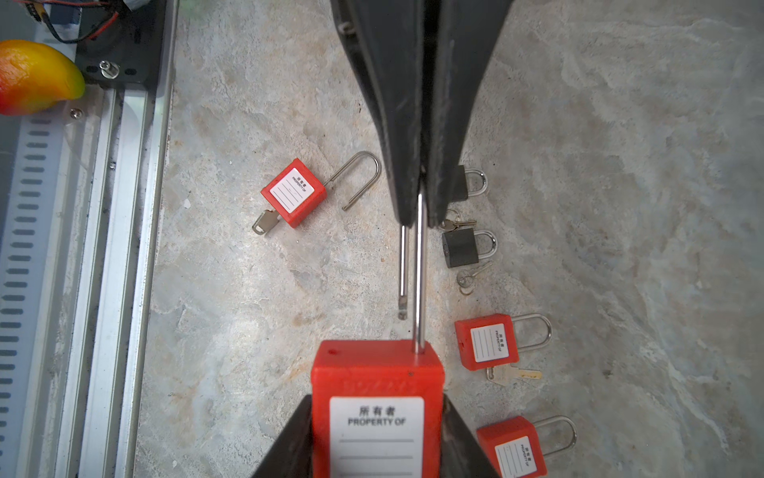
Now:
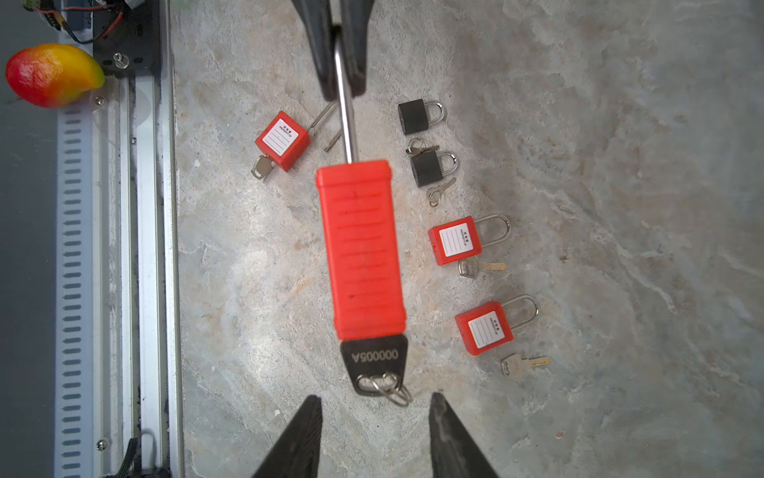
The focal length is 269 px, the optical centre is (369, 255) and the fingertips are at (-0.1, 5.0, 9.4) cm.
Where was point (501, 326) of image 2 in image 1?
[533, 456]
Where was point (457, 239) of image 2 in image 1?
[491, 342]
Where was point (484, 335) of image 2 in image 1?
[513, 466]
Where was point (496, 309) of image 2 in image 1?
[530, 434]
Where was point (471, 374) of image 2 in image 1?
out of view
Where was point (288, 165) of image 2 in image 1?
[297, 221]
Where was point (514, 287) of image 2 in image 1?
[549, 401]
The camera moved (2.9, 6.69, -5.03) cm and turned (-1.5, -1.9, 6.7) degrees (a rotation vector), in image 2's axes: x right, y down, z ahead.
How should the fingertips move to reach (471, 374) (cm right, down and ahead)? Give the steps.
Same point in image 1: out of view, so can't triangulate
Depth by eye ≈ 29.3 cm
Right of the camera ≈ 11.2 cm
Down from the camera ≈ 12.0 cm
From the fingertips = (right, down, depth) − fingertips = (11.2, 12.0, 29.3) − (-0.1, 5.0, 9.4) = (11.3, 7.0, 19.9) cm
Between the fingers? no
